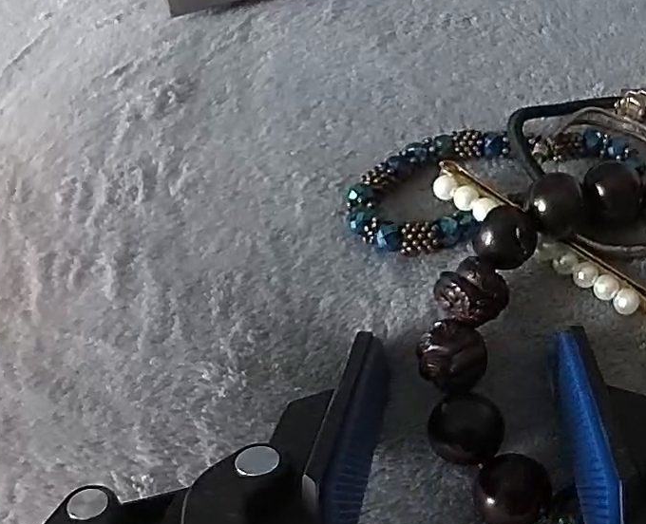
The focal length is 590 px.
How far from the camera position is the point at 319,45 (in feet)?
0.603

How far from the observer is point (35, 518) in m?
0.107

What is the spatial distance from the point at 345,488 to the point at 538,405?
1.81 inches

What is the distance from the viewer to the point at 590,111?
14.4cm

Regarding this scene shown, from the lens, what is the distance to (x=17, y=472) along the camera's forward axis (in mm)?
114

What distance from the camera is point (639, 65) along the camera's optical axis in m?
0.159

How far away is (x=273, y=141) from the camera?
160 mm

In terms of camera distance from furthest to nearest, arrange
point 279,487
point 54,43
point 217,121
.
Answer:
point 54,43, point 217,121, point 279,487

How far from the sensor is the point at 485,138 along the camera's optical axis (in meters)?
0.147

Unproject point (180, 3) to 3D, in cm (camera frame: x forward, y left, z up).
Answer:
(19.7, 5.7, 9.2)

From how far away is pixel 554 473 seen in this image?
98 mm

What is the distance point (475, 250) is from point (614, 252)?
0.033 m

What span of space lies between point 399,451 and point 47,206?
4.77 inches

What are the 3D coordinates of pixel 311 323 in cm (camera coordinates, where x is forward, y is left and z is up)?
(12.5, 0.3, -1.3)

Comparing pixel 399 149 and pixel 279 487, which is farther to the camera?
pixel 399 149

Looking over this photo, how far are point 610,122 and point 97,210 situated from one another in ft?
0.477

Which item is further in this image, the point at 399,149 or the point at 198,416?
the point at 399,149

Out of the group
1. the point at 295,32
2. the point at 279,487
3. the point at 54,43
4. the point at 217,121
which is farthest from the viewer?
the point at 54,43

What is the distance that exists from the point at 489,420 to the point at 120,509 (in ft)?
0.212

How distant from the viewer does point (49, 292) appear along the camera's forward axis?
14.1 cm

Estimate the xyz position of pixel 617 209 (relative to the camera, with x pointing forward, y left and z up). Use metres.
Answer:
(0.122, -0.067, 0.012)

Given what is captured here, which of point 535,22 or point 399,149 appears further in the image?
point 535,22

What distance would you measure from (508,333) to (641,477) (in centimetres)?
5.1
